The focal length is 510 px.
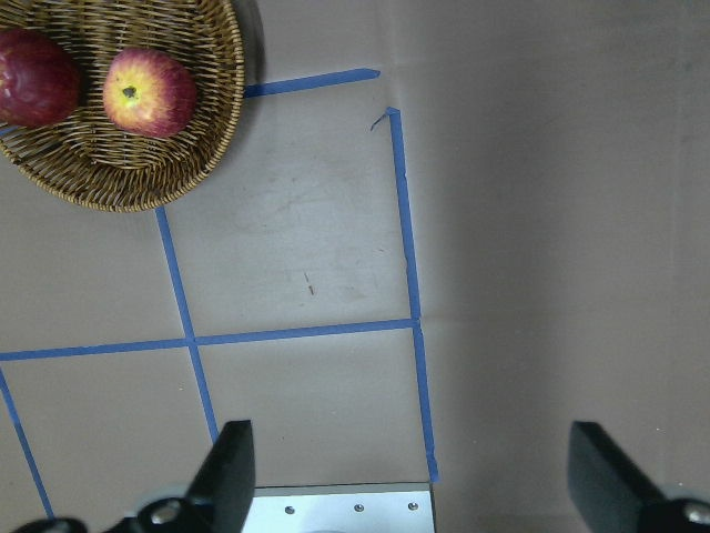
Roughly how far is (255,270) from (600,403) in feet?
1.227

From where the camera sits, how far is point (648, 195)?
46.0 centimetres

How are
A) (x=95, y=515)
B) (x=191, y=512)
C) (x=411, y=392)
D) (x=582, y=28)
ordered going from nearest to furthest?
(x=191, y=512)
(x=582, y=28)
(x=411, y=392)
(x=95, y=515)

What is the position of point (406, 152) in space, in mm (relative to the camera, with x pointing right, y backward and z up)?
(43, -470, 103)

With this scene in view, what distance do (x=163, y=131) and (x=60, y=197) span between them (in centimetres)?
13.1

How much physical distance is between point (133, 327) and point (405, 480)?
1.115ft

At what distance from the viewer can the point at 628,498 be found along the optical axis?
112mm

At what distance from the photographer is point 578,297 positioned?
19.34 inches

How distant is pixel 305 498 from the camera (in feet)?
1.912

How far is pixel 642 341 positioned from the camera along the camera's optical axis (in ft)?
1.630

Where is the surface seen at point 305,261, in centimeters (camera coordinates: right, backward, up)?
(-5.4, -50.9, 0.4)

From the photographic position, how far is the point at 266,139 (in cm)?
47.9

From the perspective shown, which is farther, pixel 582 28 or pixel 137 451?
pixel 137 451

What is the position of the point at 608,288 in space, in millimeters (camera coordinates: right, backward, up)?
(236, -486, -21)

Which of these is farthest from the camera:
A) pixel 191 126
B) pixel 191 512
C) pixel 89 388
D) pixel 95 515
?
pixel 95 515

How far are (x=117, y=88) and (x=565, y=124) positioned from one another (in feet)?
1.235

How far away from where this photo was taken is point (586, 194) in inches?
18.31

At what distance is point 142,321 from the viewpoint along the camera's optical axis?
0.546m

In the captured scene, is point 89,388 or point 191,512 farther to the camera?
point 89,388

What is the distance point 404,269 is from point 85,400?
0.392 m

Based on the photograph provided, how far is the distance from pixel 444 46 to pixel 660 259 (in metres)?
0.277

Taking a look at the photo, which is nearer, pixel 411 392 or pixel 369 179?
pixel 369 179

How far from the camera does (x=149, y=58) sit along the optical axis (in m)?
0.408
